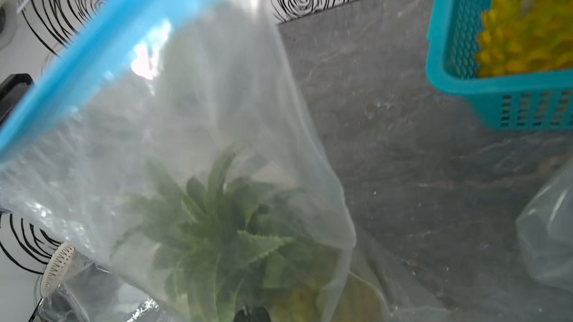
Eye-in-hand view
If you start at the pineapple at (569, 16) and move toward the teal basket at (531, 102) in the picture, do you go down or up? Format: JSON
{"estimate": "down"}
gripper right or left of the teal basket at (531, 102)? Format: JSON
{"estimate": "left"}
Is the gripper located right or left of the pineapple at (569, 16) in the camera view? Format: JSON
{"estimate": "left"}
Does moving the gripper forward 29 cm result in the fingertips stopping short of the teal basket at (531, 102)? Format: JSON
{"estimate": false}
